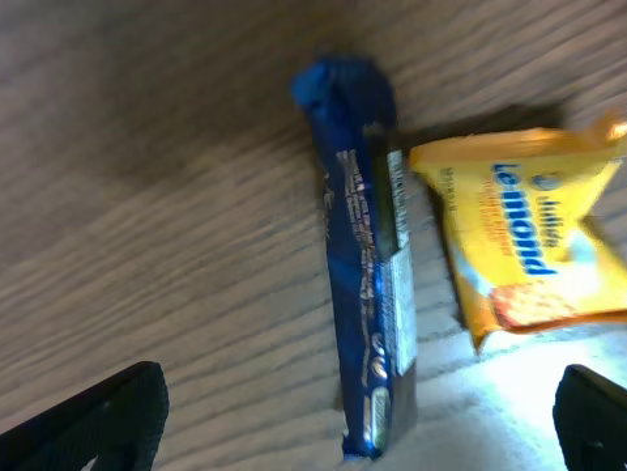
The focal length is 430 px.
### Report the depth value at point column 529, row 158.
12.3 cm

### How far away from the viewer does point column 532, row 304 sit?
13.0 cm

### What depth does the camera see point column 598, row 230 at?
14.7 cm

### Measure how much further back point column 409, row 162 is relative to point column 468, row 194.
2.4 cm

### Based on this photo, what's the distance between point column 468, row 194 and point column 532, row 304?
4.2 cm

### Tell me the distance from the viewpoint to point column 515, row 135.
13.0 cm

